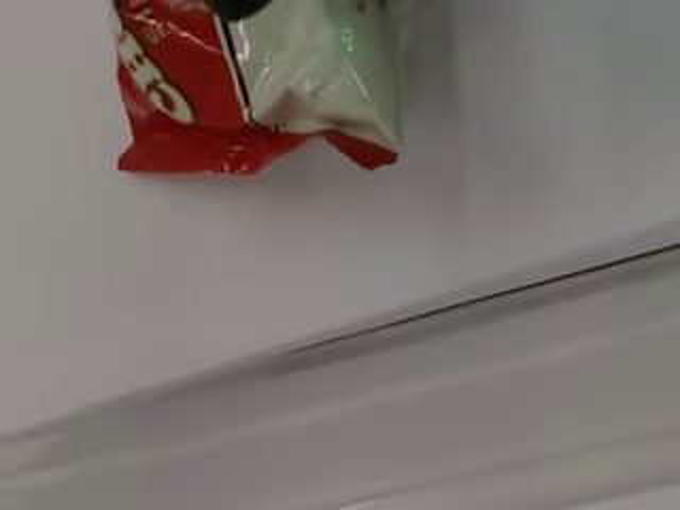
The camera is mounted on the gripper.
1. Find the depth of pixel x=5, y=309. Tell me briefly.
0.191m, roughly.
2. Estimate the camera's range to pixel x=7, y=353. Tell me briefly.
It's about 0.193m away.
3. Now find how far pixel x=5, y=309 is from pixel x=7, y=353. Tell me briefly.
Straight line: 0.014m.
